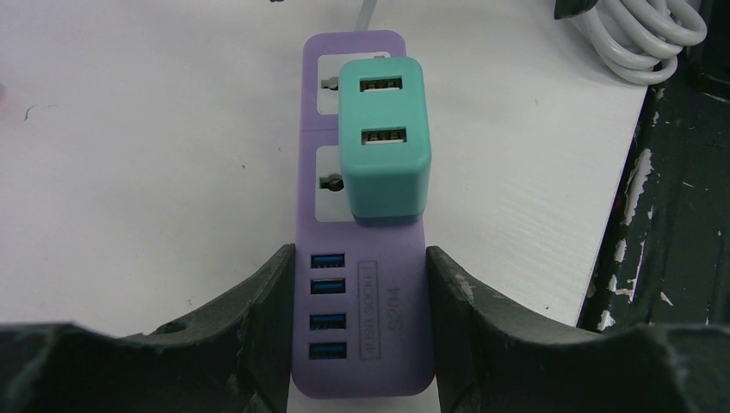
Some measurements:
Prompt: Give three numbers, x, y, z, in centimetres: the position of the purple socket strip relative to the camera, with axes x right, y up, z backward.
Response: (0.3, -5.2, -12.1)

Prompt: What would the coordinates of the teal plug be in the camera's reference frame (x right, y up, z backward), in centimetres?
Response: (0.4, 2.5, -10.3)

